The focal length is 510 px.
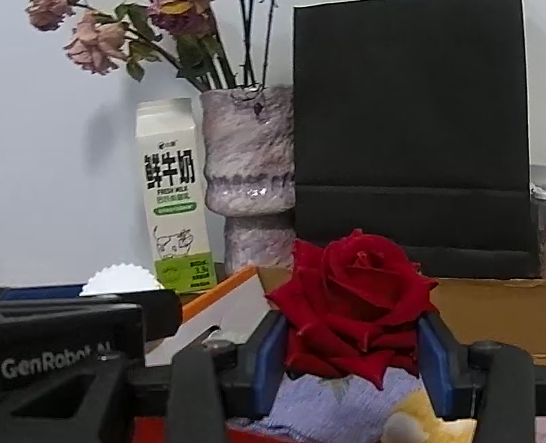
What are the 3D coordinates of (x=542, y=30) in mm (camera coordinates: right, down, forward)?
(307, -224, 504)

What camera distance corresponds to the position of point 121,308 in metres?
0.126

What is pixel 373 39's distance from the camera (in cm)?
49.8

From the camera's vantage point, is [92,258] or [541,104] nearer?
[541,104]

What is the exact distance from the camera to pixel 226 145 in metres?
0.583

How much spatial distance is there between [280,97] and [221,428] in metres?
0.532

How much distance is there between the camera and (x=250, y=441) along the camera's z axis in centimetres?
22.8

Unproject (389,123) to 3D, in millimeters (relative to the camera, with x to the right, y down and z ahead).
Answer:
(118, -101, 508)

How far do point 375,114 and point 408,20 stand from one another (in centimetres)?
10.5

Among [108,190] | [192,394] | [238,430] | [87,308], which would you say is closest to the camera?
[192,394]

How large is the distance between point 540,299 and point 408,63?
0.266m

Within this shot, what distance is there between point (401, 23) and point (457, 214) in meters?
0.205

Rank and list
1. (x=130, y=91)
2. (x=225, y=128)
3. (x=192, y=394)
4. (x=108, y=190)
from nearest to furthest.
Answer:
(x=192, y=394)
(x=225, y=128)
(x=130, y=91)
(x=108, y=190)

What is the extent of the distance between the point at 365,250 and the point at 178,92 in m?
0.664

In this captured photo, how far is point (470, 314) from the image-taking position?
39.5cm

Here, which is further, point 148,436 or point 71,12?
point 71,12

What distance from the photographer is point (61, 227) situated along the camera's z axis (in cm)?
95.4

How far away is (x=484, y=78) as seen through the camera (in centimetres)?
44.6

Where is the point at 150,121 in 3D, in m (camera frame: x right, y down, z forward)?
(-0.149, -0.117, 0.595)

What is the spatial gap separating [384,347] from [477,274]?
1.313 feet

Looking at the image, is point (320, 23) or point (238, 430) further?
point (320, 23)

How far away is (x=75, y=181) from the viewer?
0.906m

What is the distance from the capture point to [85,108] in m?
0.858
